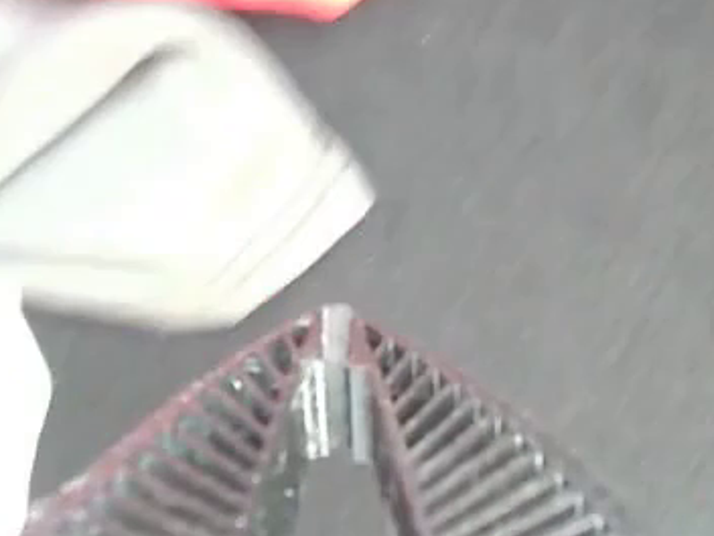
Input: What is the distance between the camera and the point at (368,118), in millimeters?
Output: 197mm.
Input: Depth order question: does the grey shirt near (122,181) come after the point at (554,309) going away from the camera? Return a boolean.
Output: False
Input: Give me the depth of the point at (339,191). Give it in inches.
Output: 7.8in.
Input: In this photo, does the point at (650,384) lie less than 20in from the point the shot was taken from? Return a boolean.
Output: True
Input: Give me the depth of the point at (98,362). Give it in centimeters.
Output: 22.6cm.
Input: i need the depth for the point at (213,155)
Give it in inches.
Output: 7.2in.
